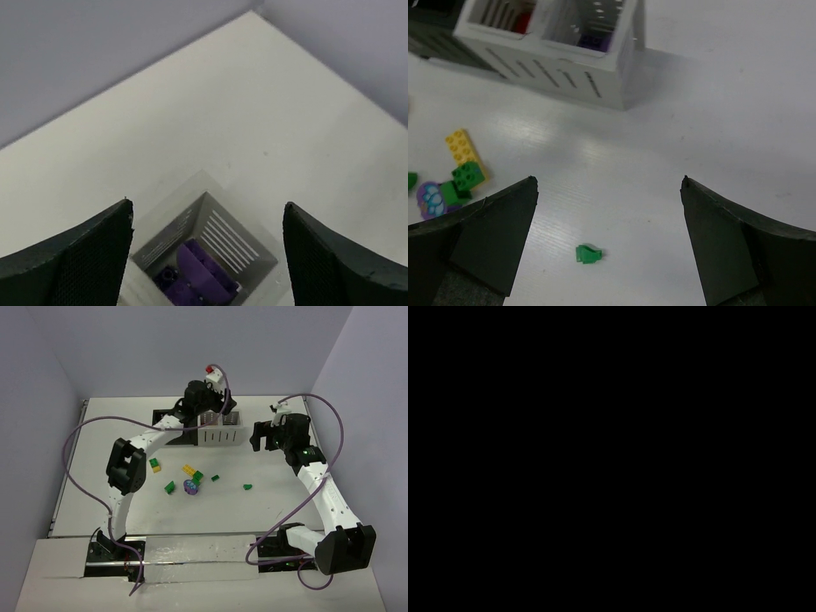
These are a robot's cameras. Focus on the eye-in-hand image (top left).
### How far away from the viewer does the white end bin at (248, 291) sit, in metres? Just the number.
0.241

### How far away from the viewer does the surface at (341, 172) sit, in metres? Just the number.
0.449

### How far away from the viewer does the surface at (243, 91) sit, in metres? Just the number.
0.499

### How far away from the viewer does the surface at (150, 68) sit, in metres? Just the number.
0.492

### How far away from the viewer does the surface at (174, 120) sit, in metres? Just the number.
0.452

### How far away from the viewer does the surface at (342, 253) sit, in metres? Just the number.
0.087

